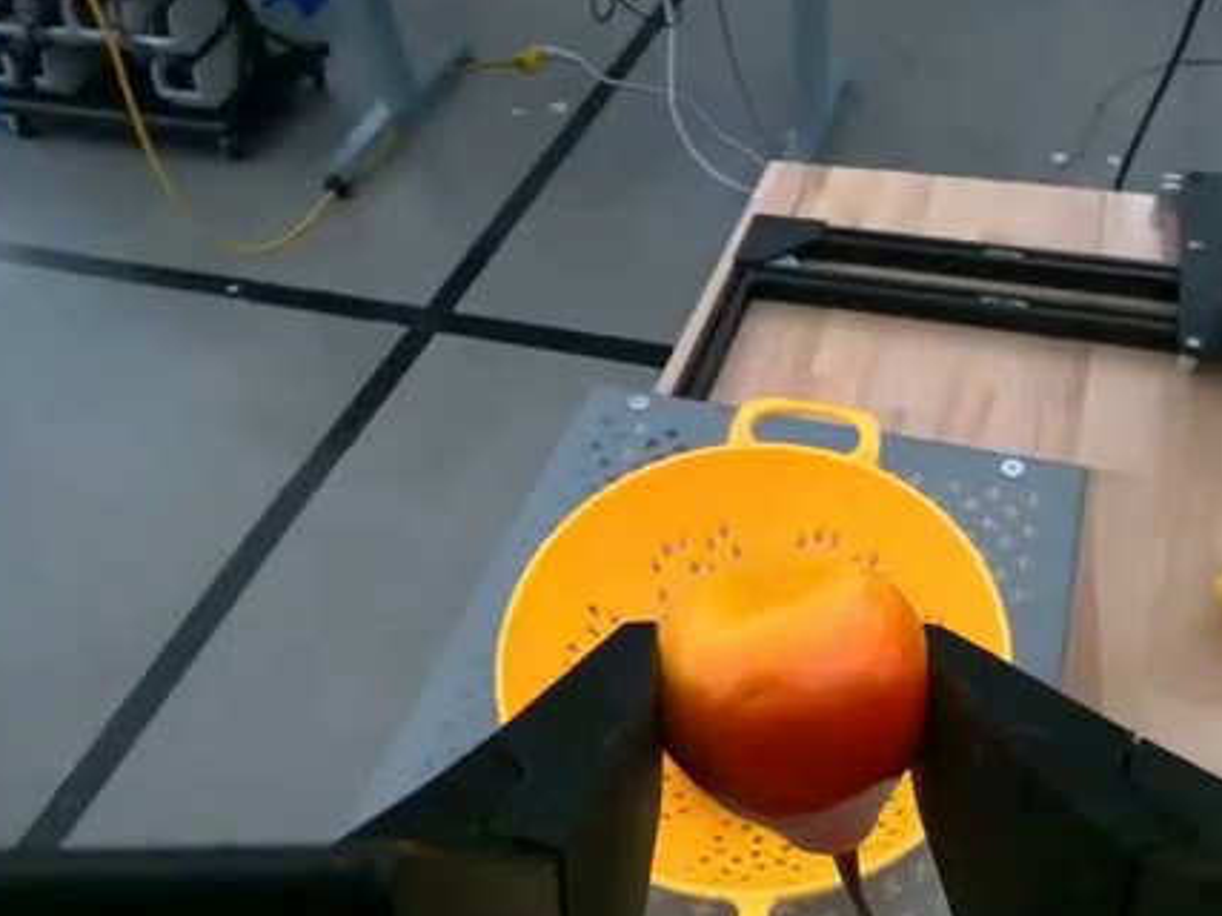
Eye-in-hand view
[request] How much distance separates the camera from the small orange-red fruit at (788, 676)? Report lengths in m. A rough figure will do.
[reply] Depth: 0.09m.
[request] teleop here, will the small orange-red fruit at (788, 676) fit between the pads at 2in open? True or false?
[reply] true
